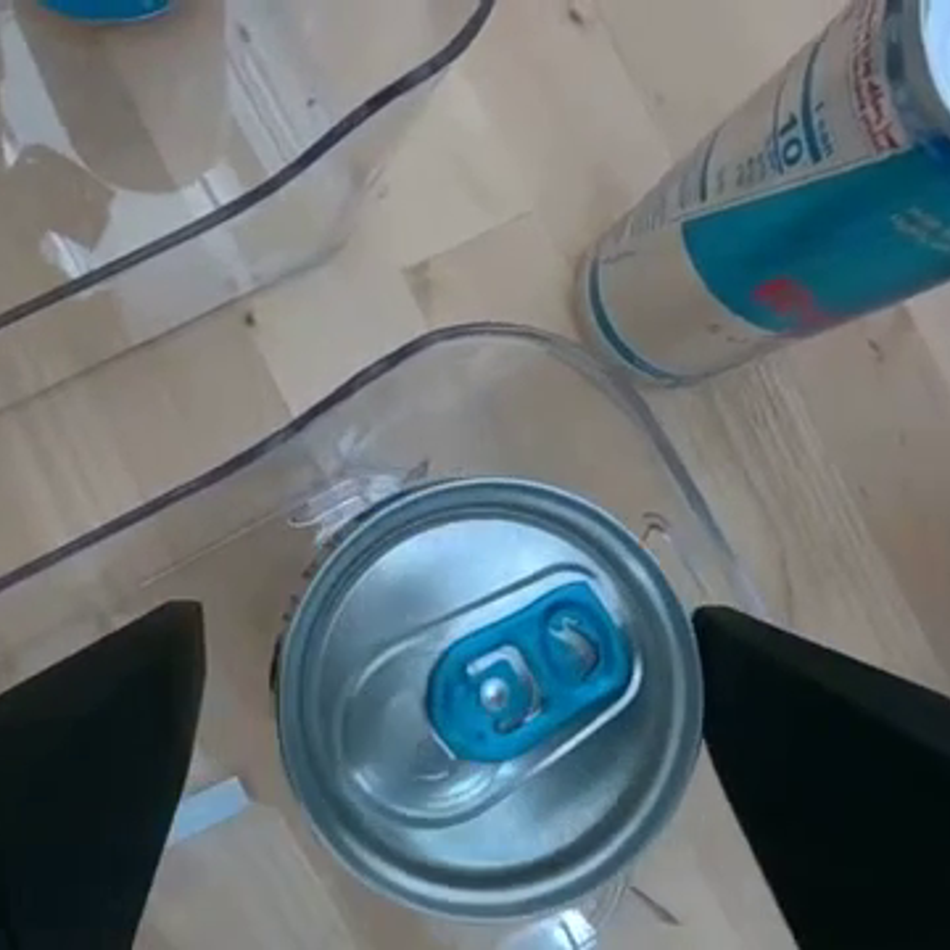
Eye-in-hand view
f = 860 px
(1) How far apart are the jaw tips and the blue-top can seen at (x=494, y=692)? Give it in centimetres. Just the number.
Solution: 1.4
